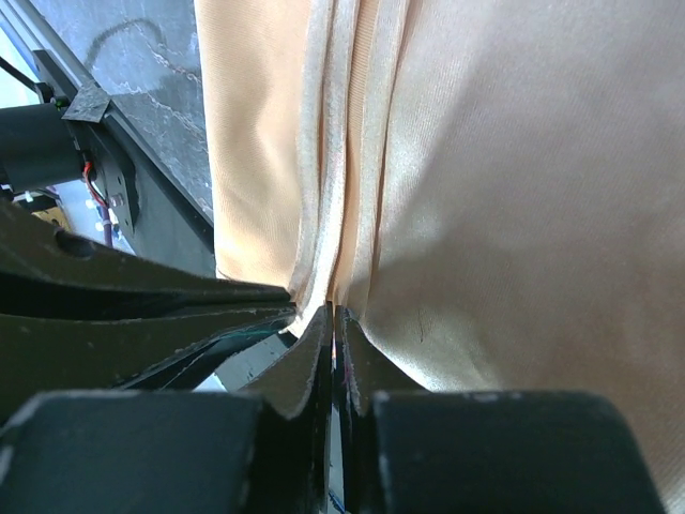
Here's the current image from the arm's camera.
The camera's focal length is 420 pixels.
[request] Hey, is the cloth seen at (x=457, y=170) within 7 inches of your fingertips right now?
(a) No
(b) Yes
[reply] (b) Yes
